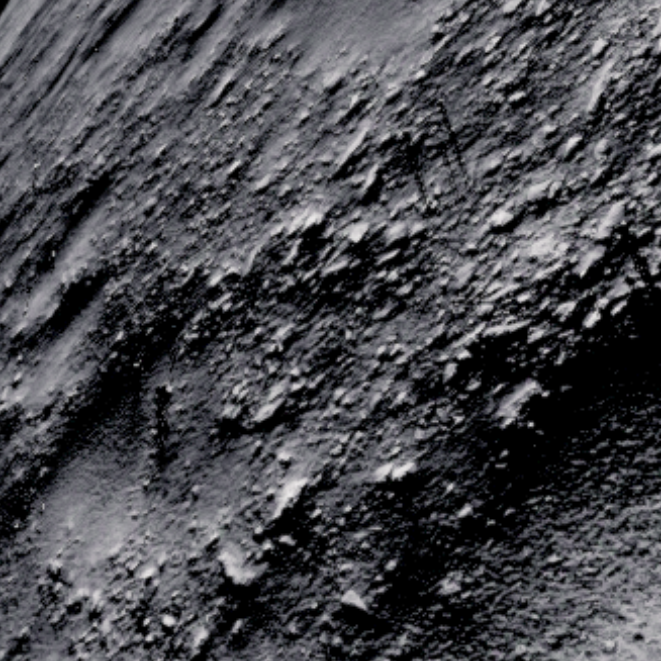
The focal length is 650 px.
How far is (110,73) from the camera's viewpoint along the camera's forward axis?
19.6 ft

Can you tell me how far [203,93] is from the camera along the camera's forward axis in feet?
12.9

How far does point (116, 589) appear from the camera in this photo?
2165 millimetres

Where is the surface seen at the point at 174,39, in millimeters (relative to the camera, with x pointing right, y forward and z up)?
(-1090, 4948, 2049)

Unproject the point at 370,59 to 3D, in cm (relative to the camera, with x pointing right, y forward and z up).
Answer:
(17, 265, 105)

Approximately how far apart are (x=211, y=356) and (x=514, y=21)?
4.97 ft

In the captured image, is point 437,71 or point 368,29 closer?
point 437,71

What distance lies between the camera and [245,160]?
3.07m

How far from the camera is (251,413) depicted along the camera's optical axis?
209 centimetres

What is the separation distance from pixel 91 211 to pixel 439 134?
9.98 ft

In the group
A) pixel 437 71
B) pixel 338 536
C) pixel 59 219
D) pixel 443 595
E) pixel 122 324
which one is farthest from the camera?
pixel 59 219

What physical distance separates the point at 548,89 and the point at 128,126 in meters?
3.64

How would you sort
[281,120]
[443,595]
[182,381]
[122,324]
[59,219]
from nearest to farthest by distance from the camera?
[443,595]
[182,381]
[281,120]
[122,324]
[59,219]

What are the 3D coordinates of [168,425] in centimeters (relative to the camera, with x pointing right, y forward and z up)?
(-59, 243, -36)

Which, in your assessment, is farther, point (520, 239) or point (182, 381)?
point (182, 381)

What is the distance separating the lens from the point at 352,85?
8.72ft

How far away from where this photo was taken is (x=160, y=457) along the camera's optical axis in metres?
2.37

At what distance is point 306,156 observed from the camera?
2657mm

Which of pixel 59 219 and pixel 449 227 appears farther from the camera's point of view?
pixel 59 219

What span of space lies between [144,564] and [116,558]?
0.65 feet

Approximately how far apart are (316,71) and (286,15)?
80 centimetres

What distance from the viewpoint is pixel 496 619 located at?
118 centimetres

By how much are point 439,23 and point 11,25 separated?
25.2 metres
